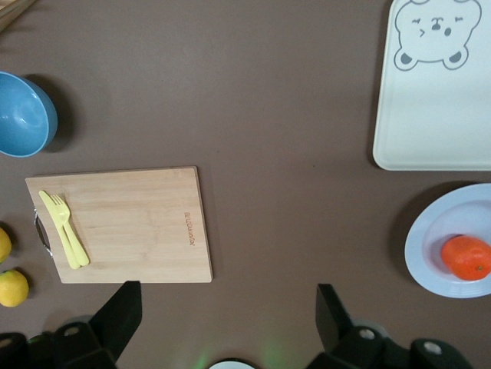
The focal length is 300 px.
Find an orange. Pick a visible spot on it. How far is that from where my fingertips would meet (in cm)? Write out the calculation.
Where the fingertips would meet: pixel (229, 300), depth ≈ 16.4 cm
Orange: pixel (466, 257), depth ≈ 49.0 cm
Forward = object depth − fingertip depth = 49.0 − 16.4 = 32.6 cm
Right of the fingertips ≈ 37.4 cm
Down from the fingertips ≈ 5.4 cm
Straight-line distance = √(forward² + right² + down²) = √(32.6² + 37.4² + 5.4²) = 49.9 cm
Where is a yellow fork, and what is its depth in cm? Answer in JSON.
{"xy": [74, 242], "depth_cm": 58.6}
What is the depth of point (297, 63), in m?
0.46
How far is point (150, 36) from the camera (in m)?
0.47
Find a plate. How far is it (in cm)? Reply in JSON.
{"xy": [430, 237], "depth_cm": 52.7}
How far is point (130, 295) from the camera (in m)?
0.14
